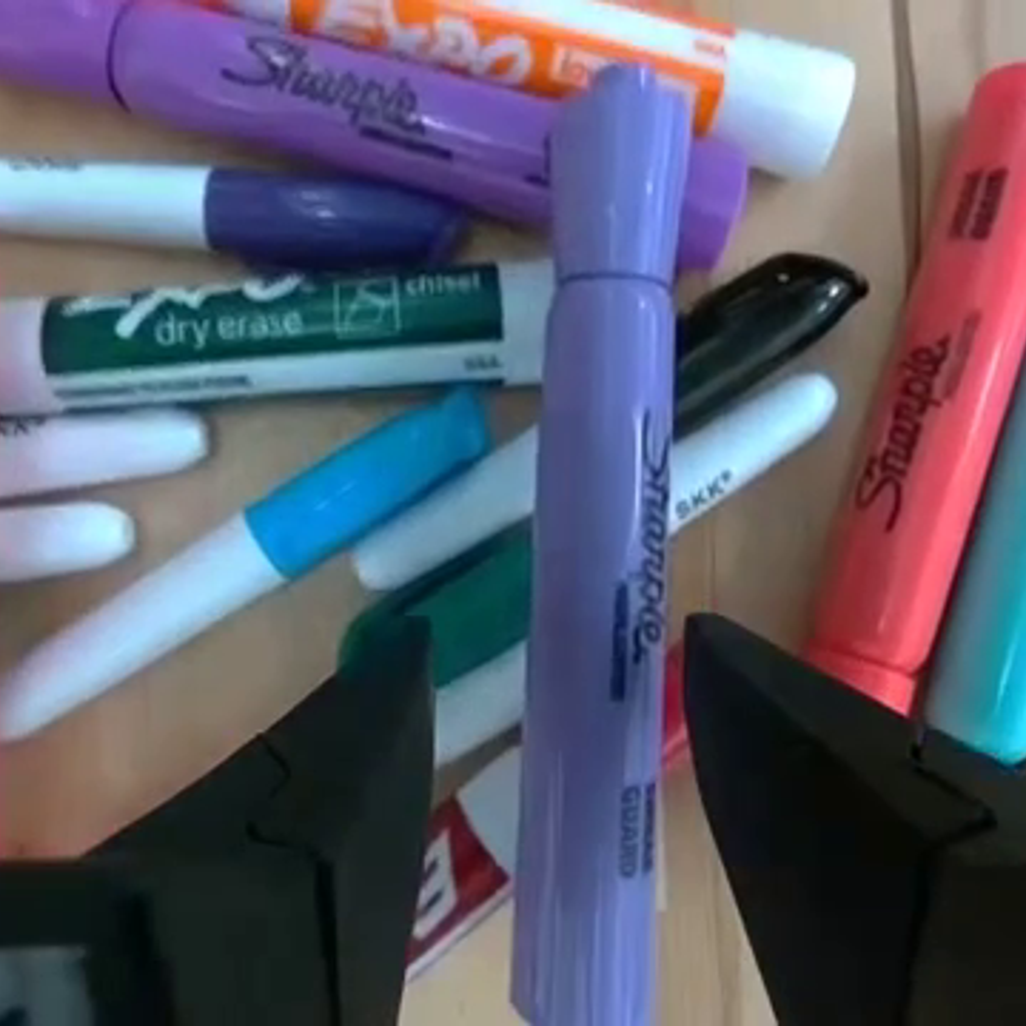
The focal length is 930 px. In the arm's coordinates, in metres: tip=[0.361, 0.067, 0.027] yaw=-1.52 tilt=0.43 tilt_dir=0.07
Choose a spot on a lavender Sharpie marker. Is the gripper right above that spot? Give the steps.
Lavender Sharpie marker: pixel (582, 973)
Going straight down, the gripper lands at: (582, 665)
Error right in the image: about 0.000 m
Error up in the image: about -0.034 m
Image right, in the arm's axes = (cos(yaw), sin(yaw)) = (cos(-1.52), sin(-1.52)) = (0.051, -0.999)
Image up, in the arm's axes = (-sin(yaw), cos(yaw)) = (0.999, 0.051)
Move = error right * image right + error up * image up = 0.000 * (0.051, -0.999) + (-0.034) * (0.999, 0.051) = (-0.034, -0.002) m
Goal = tip + move = (0.361, 0.067) + (-0.034, -0.002) = (0.327, 0.065) m
Length of the move = sqrt((-0.034)^2 + (-0.002)^2) = 0.034 m
Lined up (within 0.02 m)? 0.034 >= 0.02, so no
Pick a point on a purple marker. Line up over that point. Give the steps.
Purple marker: pixel (417, 126)
Going straight down, the gripper lands at: (582, 665)
Error right in the image: about -0.021 m
Error up in the image: about 0.074 m
Image right, in the arm's axes = (cos(yaw), sin(yaw)) = (cos(-1.52), sin(-1.52)) = (0.051, -0.999)
Image up, in the arm's axes = (-sin(yaw), cos(yaw)) = (0.999, 0.051)
Move = error right * image right + error up * image up = -0.021 * (0.051, -0.999) + 0.074 * (0.999, 0.051) = (0.073, 0.025) m
Goal = tip + move = (0.361, 0.067) + (0.073, 0.025) = (0.434, 0.092) m
Length of the move = sqrt(0.073^2 + 0.025^2) = 0.077 m
Lined up to begin with (within 0.02 m)? 0.077 >= 0.02, so no
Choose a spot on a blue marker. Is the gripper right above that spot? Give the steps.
Blue marker: pixel (998, 659)
Going straight down, the gripper lands at: (582, 665)
Error right in the image: about 0.062 m
Error up in the image: about -0.001 m
Image right, in the arm's axes = (cos(yaw), sin(yaw)) = (cos(-1.52), sin(-1.52)) = (0.051, -0.999)
Image up, in the arm's axes = (-sin(yaw), cos(yaw)) = (0.999, 0.051)
Move = error right * image right + error up * image up = 0.062 * (0.051, -0.999) + (-0.001) * (0.999, 0.051) = (0.002, -0.062) m
Goal = tip + move = (0.361, 0.067) + (0.002, -0.062) = (0.363, 0.005) m
Length of the move = sqrt(0.002^2 + (-0.062)^2) = 0.062 m
Lined up (within 0.02 m)? 0.062 >= 0.02, so no
